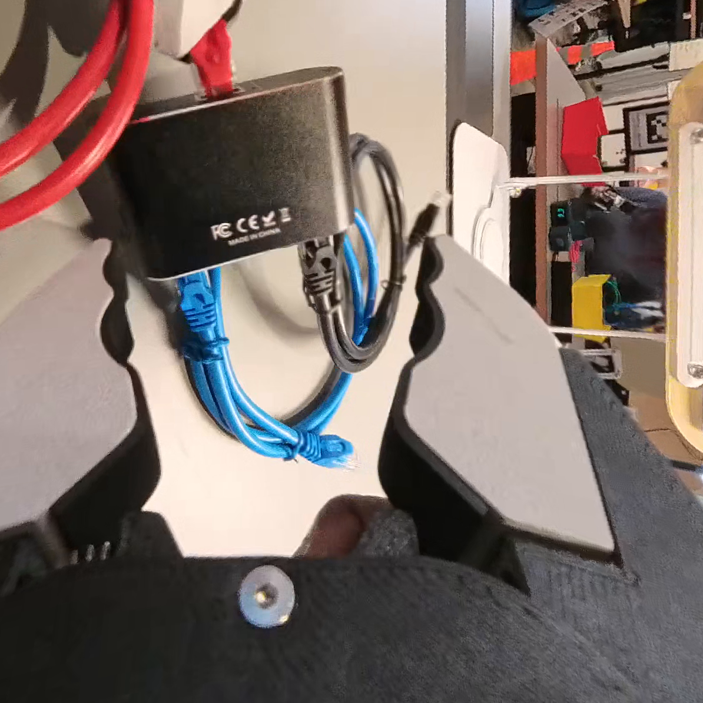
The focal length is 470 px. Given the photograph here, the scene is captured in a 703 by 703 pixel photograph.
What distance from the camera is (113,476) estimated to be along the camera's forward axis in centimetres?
6.8

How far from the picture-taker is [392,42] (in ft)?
0.972

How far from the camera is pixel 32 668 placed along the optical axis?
46 millimetres

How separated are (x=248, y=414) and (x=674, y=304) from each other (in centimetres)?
40.0

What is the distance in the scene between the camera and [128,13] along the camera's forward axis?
0.100m

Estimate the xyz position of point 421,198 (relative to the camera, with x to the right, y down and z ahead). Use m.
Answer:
(0.049, -0.119, 0.355)

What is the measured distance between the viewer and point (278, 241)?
0.146 m

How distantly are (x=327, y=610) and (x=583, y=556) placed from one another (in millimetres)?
33

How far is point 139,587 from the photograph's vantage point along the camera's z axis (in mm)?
53

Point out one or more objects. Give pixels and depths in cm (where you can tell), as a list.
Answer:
- switch (238,168): 12.9 cm
- blue cord (201,315)
- black cord (317,278)

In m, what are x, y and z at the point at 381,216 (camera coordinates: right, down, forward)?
(0.017, -0.091, 0.306)

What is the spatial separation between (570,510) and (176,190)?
11.5 centimetres

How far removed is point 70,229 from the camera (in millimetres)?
136

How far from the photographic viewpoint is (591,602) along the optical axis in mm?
64
